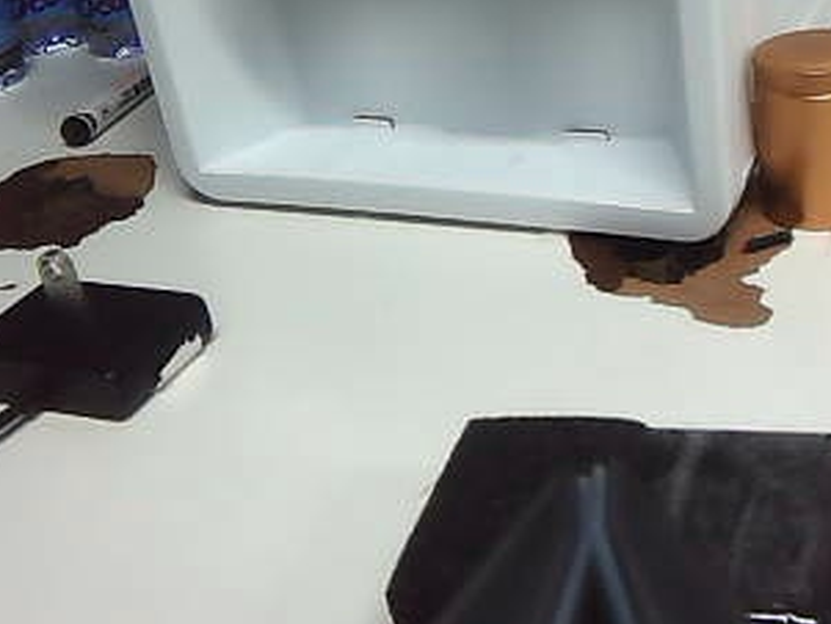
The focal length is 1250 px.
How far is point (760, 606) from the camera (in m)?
0.264
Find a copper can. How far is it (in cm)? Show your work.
Location: (813, 98)
Edge pixels: (814, 31), (814, 227)
Span in pixels = 227 - 31 = 196 px
Physical span ≈ 7.4 cm
Distance = focal length * physical span / span in pixels = 1250 * 7.4 / 196 = 47.2 cm
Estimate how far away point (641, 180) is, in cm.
47.7
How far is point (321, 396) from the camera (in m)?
0.412
